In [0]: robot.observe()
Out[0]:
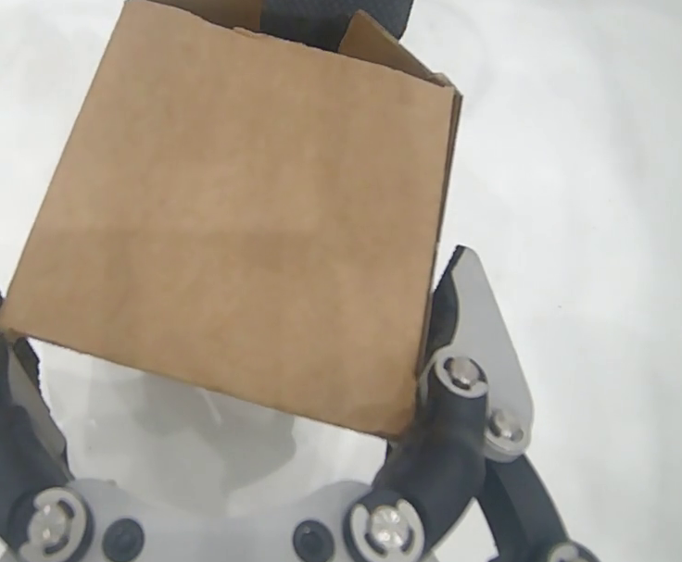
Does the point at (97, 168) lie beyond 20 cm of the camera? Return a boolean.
False
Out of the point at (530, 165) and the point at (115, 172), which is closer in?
The point at (115, 172)
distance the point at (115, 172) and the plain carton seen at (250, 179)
Approx. 2.7 cm
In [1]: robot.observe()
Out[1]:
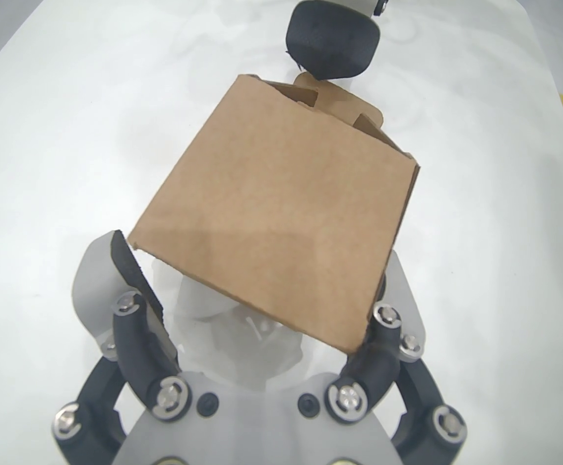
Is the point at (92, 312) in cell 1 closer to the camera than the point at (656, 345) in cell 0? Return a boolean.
True
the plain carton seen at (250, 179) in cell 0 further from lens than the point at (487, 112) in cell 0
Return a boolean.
False
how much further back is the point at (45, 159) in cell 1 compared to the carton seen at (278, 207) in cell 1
Approx. 5.8 cm
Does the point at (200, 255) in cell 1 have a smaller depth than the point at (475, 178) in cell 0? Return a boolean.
True
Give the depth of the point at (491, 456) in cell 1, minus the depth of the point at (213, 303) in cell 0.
6.1 cm
